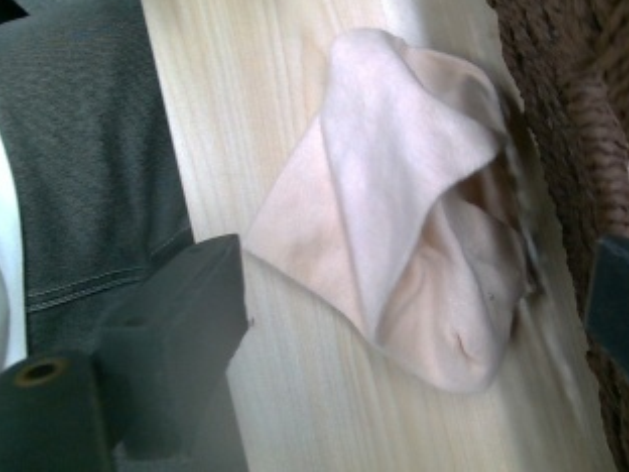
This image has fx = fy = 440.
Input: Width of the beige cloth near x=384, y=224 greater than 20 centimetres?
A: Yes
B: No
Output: B
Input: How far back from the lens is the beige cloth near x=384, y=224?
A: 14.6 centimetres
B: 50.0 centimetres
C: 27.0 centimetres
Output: A
